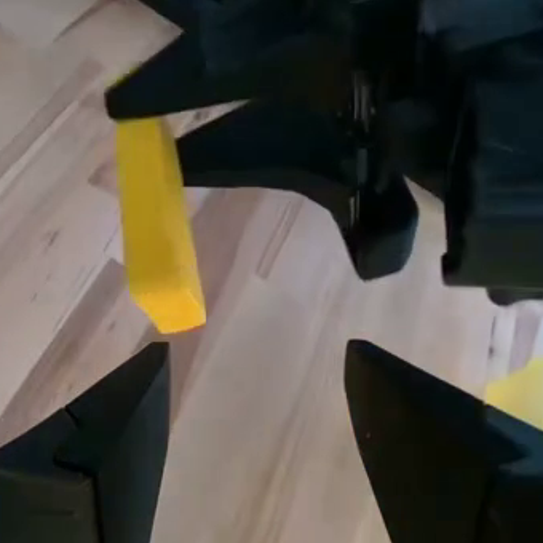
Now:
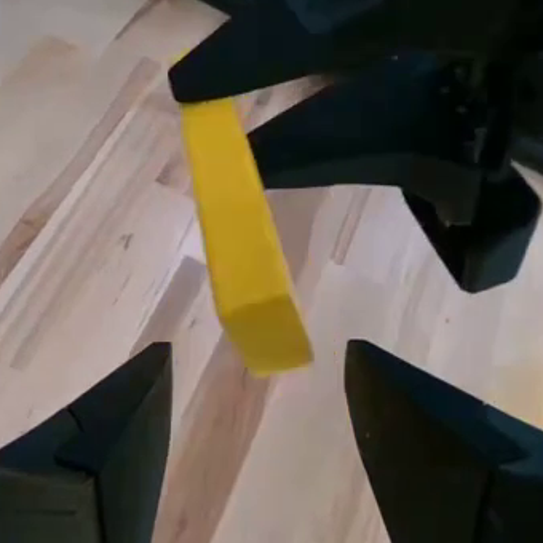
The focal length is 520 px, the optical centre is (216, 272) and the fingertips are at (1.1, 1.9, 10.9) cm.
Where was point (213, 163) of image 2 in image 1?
[139, 168]
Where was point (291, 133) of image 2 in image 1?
[214, 141]
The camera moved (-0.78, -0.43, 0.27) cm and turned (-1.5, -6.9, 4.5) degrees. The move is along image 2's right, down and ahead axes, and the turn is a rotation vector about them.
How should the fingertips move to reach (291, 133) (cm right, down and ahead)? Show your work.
Match in image 1: (214, 141)
Lens distortion: small
Without the rotation = (214, 141) rotated by (1.5, 6.9, -4.5) degrees = (266, 124)
Disparity in x = 266 - 291 = -25 px
Pixels from centre = 266 - 216 = 50 px
Depth = (focal length · move right - pixels from centre · move ahead) / disparity = (520 · (-0.78) - 50 · 0.27) / (-25) = (-405.6 - 13.5) / (-25) = -419.1 / (-25) = 16.8 cm
Right of the camera = (x - centre x) · depth / focal length = (291 - 216) · 16.8 / 520 = 2.4 cm
Down from the camera = (y - centre y) · depth / focal length = (133 - 272) · 16.8 / 520 = -4.5 cm
Offset = (right, down, depth) - fingertips = (2.4, -4.5, 16.8) - (1.1, 1.9, 10.9) = (1.3, -6.4, 5.9) cm
Is that point where the fingertips would close? no
